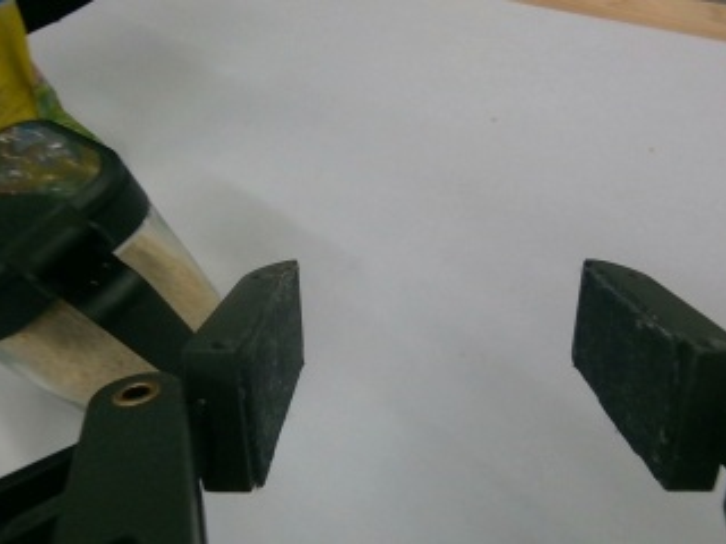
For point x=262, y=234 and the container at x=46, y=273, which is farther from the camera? Point x=262, y=234.
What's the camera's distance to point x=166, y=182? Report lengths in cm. 30.7 centimeters.
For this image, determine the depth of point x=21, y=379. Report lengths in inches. 9.4 inches.
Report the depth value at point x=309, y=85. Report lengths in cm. 34.2 centimeters.
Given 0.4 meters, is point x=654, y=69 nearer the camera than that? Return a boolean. True
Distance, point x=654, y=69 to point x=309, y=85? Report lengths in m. 0.218 meters.
